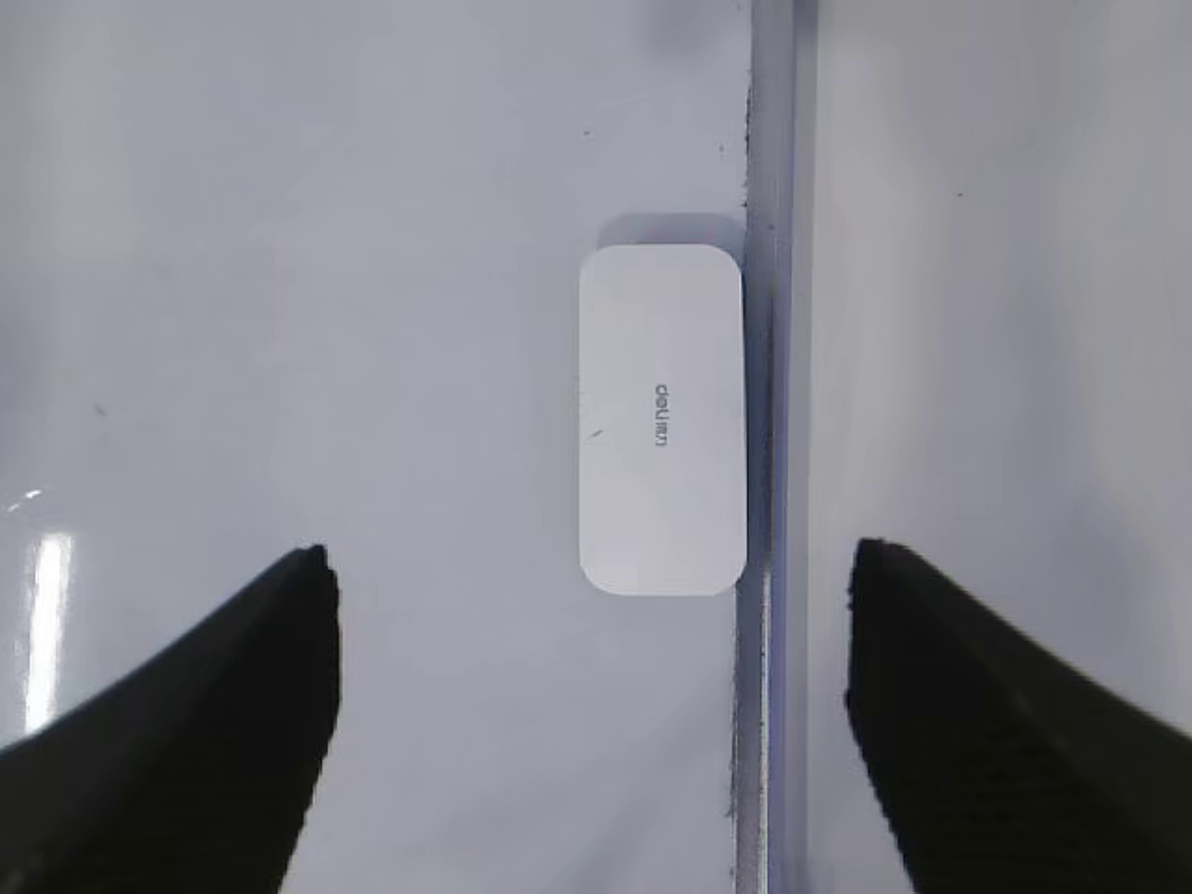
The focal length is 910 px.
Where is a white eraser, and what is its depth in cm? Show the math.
Location: (660, 306)
Endpoints: (663, 246), (663, 595)
Size in the image = 595 - 246 = 349 px
True size ≈ 14.2 cm
Depth = focal length · true size / size in the image = 910 · 14.2 / 349 = 37.0 cm
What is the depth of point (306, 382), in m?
0.382
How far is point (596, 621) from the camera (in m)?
0.369
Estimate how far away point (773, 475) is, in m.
0.376
